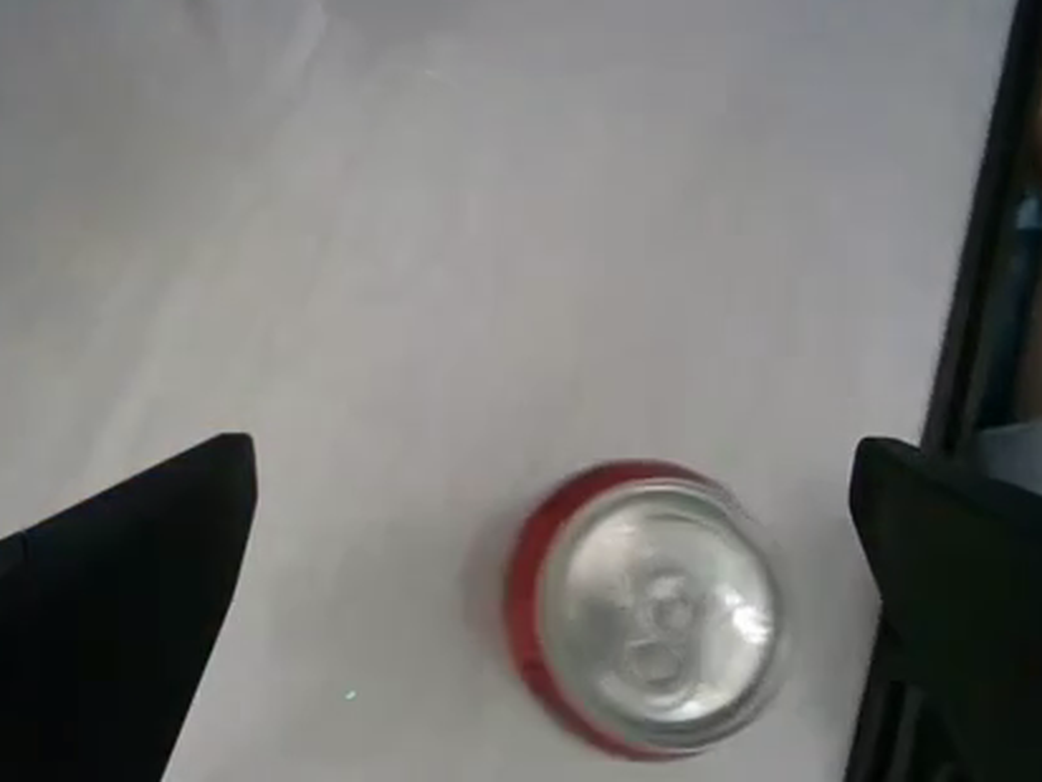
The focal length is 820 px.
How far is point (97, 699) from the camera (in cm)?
7.3
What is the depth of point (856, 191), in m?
0.343
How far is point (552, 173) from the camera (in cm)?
33.5
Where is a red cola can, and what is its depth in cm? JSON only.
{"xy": [646, 613], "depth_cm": 17.5}
